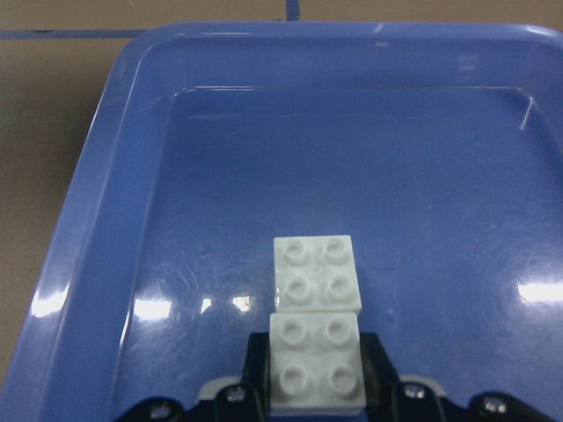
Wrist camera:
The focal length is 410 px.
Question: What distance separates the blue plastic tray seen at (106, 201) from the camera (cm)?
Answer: 17.7

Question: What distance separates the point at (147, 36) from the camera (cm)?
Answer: 23.1

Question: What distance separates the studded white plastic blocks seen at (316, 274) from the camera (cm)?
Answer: 16.1

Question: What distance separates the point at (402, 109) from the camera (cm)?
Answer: 24.3

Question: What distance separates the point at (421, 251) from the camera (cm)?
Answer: 18.9

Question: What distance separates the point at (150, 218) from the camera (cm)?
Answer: 19.8

